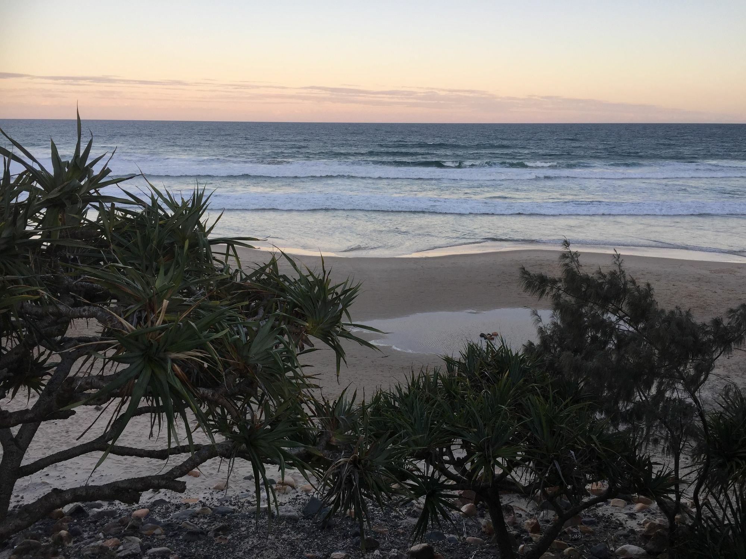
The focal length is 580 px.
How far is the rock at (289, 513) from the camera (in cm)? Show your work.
Opposite edges: (277, 514), (299, 514)
Real span: about 18.1 cm
Apparent span = 299 - 277 = 22 px
Depth = focal length * real span / apparent span = 580 * 18.1 / 22 = 477.2 cm
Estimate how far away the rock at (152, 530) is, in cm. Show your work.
Opposite edges: (139, 529), (162, 529)
Real span: about 17.9 cm
Apparent span = 162 - 139 = 23 px
Depth = focal length * real span / apparent span = 580 * 17.9 / 23 = 451.4 cm
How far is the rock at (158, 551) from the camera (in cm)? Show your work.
Opposite edges: (146, 553), (171, 551)
Real span: about 17.5 cm
Apparent span = sqrt((171 - 146)^2 + (553 - 551)^2) = 25 px
Depth = focal length * real span / apparent span = 580 * 17.5 / 25 = 406.0 cm
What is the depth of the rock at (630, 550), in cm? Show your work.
Opposite edges: (614, 551), (645, 551)
Real span: about 22.1 cm
Apparent span = 645 - 614 = 31 px
Depth = focal length * real span / apparent span = 580 * 22.1 / 31 = 413.5 cm
